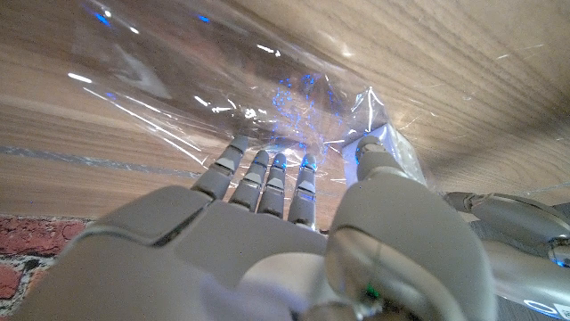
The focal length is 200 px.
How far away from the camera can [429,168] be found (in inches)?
10.17

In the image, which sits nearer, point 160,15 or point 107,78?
point 160,15

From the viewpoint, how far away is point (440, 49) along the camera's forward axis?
0.375 ft

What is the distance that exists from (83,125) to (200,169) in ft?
0.292

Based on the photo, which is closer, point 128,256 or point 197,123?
point 128,256

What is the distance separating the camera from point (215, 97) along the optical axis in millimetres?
125

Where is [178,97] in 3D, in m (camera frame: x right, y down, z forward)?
(-0.069, -0.040, 0.124)

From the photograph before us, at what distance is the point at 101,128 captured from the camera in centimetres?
15.1

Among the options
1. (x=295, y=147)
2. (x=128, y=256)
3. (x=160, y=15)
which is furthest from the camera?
(x=295, y=147)

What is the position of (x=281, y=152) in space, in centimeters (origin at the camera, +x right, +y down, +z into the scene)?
(-0.6, -1.3, 17.8)

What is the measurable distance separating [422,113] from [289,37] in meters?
0.126

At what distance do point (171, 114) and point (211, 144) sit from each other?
3.7 cm

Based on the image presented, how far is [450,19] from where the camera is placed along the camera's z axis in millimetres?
101

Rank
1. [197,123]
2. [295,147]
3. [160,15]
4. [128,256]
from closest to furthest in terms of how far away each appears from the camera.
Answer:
[128,256] < [160,15] < [197,123] < [295,147]

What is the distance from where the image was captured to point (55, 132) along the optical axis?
0.151m

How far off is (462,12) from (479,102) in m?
0.089

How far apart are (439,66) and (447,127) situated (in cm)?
8.0

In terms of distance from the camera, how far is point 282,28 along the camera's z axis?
99 mm

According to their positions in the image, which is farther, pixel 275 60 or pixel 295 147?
pixel 295 147

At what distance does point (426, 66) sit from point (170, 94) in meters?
0.160

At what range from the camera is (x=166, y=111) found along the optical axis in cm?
13.4

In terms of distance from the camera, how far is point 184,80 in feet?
0.378

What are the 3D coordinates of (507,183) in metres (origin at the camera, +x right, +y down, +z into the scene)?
(0.365, 0.025, 0.330)
